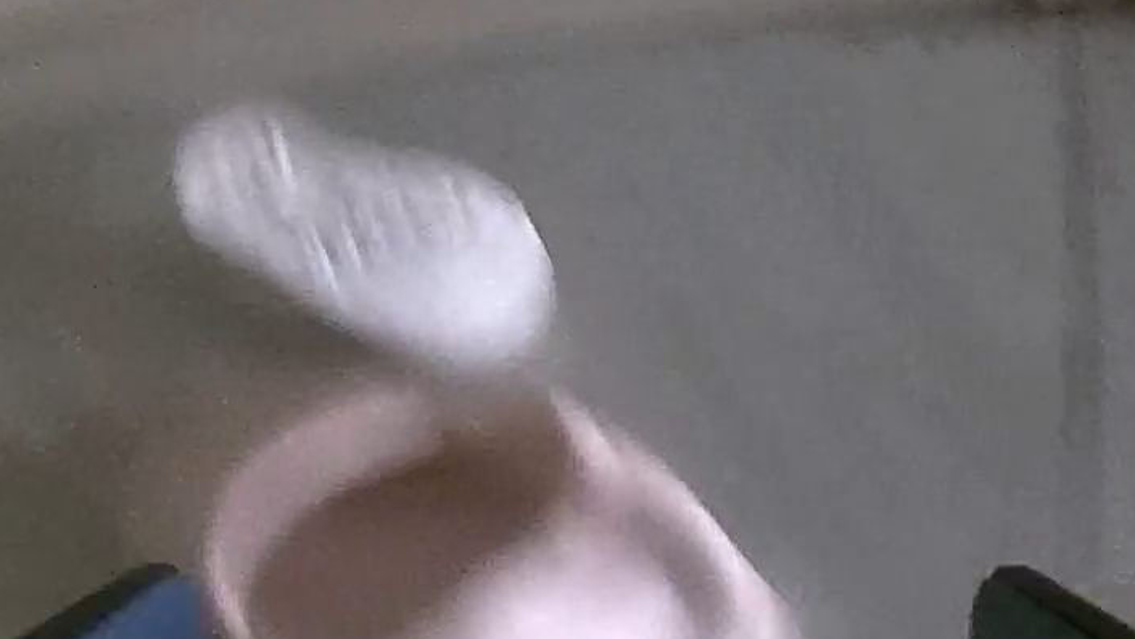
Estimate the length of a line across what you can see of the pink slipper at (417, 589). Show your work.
Physical span: about 15.1 cm
Edge pixels: (205, 565), (795, 633)
Span in pixels = sqrt((795 - 205)^2 + (633 - 565)^2) = 594 px
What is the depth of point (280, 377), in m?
0.44
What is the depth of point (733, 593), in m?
0.28
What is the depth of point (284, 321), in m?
0.45
